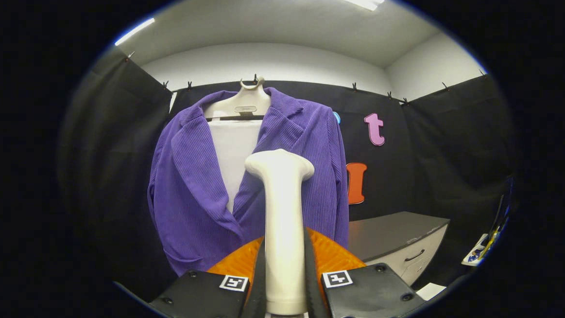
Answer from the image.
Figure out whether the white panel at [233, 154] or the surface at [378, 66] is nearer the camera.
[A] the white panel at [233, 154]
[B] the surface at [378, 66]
[A] the white panel at [233, 154]
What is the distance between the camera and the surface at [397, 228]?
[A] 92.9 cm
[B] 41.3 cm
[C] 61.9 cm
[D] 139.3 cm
[B] 41.3 cm
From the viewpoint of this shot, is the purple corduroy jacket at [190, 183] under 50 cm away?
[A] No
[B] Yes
[B] Yes
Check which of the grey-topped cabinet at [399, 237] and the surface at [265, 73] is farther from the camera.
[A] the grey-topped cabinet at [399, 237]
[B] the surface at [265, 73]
[B] the surface at [265, 73]
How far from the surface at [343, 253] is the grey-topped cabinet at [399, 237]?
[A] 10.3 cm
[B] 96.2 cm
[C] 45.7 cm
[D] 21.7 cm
[C] 45.7 cm
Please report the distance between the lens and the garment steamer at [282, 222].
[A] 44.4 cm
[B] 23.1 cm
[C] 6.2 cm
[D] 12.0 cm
[D] 12.0 cm
